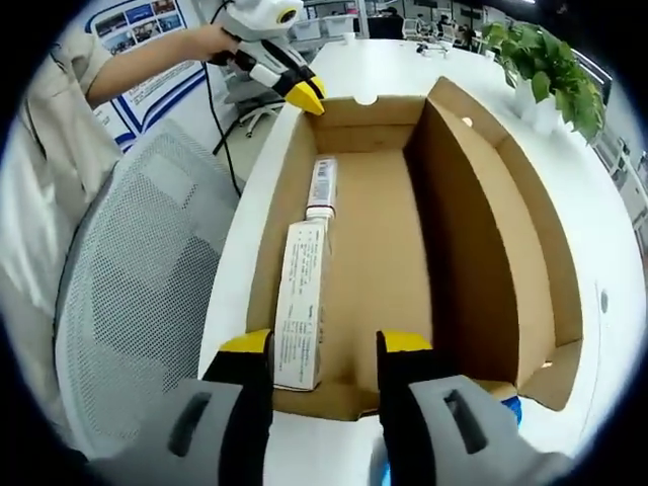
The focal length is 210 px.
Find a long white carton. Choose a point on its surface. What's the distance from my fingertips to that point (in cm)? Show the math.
Where the fingertips would meet: at (342, 326), depth ≈ 12.8 cm
Long white carton: at (300, 304), depth ≈ 12.9 cm
Forward = object depth − fingertip depth = 12.9 − 12.8 = 0.1 cm
Right of the fingertips ≈ -2.7 cm
Down from the fingertips ≈ -1.4 cm
Straight-line distance = √(forward² + right² + down²) = √(0.1² + (-2.7)² + (-1.4)²) = 3.0 cm
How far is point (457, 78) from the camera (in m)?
0.433
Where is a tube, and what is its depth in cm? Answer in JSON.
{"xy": [322, 184], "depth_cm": 22.3}
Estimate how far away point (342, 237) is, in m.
0.219
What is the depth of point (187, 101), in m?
1.211
